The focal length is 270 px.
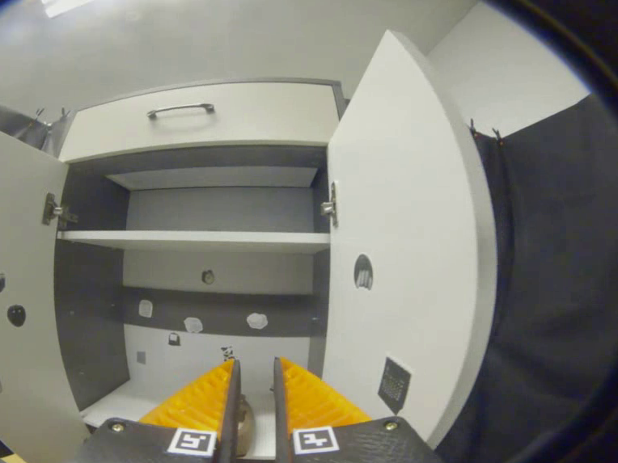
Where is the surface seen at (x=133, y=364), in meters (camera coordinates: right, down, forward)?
(-0.458, 0.407, 0.489)

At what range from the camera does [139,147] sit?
31.5 cm

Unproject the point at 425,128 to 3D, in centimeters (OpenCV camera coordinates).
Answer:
(6.7, -6.4, 12.3)

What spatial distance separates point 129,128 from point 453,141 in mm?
443

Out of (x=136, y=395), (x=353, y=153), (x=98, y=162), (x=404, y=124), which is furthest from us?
(x=136, y=395)

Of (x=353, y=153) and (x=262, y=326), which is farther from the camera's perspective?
(x=262, y=326)

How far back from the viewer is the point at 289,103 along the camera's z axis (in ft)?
1.213

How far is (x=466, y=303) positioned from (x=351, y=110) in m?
0.231

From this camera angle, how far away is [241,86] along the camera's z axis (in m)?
0.369

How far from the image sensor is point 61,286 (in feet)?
0.952

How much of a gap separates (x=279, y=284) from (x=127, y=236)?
1.229 ft

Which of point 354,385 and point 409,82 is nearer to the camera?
point 409,82

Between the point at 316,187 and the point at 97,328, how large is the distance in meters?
0.607

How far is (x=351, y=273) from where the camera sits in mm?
253

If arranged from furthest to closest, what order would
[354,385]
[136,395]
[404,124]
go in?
[136,395] → [354,385] → [404,124]

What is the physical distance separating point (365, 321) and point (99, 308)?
1.832 ft

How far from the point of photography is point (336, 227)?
31.5cm

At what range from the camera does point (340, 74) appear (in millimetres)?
1245

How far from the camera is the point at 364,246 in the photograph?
0.225m

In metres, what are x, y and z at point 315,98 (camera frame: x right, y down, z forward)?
(0.021, -0.251, 0.380)

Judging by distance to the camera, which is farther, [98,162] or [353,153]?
[98,162]

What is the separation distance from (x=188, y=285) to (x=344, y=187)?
47.5cm

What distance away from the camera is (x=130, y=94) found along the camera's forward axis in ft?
1.108
